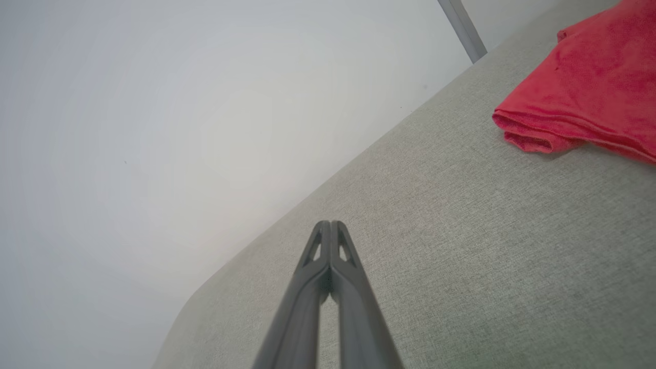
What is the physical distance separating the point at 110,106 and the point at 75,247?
32.2 cm

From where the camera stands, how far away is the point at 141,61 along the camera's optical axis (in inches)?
15.56

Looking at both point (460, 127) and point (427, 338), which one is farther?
point (460, 127)

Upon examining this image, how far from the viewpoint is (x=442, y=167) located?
25.2 centimetres

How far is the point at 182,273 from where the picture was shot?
59.0 cm

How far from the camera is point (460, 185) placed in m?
0.22

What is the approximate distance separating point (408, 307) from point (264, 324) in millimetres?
188

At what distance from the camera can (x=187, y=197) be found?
505 millimetres

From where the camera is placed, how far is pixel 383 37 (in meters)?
0.44

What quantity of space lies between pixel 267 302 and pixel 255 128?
303 millimetres

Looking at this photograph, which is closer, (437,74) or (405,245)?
(405,245)

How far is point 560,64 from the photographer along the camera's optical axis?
169mm

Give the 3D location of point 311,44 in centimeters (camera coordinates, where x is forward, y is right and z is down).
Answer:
(42.8, -2.6, -23.7)

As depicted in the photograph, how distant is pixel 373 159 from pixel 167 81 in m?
0.36

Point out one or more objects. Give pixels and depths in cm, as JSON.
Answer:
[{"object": "folded red garment", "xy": [584, 98], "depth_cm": 15.4}]

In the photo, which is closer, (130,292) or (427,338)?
(427,338)

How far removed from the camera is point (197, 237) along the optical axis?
1.789ft

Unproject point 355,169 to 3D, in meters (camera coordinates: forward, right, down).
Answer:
(0.394, 0.044, -0.022)
